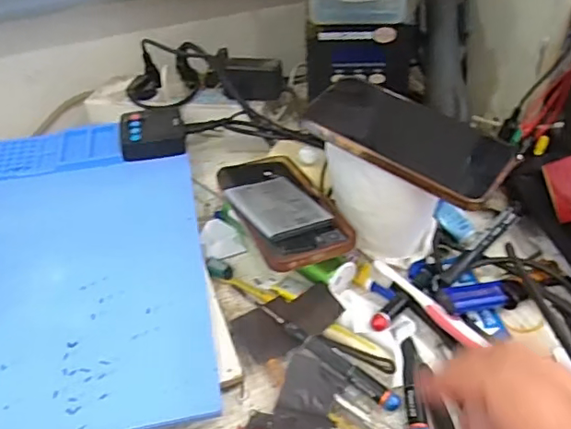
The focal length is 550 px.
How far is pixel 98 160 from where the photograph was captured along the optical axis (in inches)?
23.60

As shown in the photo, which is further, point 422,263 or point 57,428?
point 422,263

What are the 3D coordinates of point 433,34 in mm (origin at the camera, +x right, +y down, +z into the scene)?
(147, -179, 549)

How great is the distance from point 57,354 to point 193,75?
39.6 centimetres

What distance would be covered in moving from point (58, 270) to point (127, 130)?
18.9 centimetres

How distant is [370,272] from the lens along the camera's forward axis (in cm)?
47.0

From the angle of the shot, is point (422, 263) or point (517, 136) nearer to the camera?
point (422, 263)

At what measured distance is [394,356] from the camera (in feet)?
1.386

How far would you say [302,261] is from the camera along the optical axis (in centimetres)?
44.0

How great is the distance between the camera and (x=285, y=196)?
495 millimetres

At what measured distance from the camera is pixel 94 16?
70.0 cm

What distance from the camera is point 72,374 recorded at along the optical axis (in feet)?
1.331

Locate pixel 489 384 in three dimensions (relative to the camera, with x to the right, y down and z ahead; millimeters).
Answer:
(86, 71, 232)

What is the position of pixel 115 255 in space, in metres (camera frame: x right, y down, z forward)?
(-0.153, 0.036, 0.495)

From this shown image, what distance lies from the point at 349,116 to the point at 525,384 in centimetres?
43.2

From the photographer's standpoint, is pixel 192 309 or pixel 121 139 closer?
pixel 192 309

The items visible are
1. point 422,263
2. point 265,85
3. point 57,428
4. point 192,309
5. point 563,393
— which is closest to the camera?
point 563,393

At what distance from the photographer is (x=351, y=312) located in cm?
44.8

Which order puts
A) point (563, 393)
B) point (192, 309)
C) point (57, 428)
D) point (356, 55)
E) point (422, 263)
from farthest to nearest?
point (356, 55)
point (422, 263)
point (192, 309)
point (57, 428)
point (563, 393)

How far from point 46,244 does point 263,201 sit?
207 millimetres

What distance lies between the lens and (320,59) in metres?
0.568

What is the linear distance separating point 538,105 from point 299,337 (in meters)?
0.372

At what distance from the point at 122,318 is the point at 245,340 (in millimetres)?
100
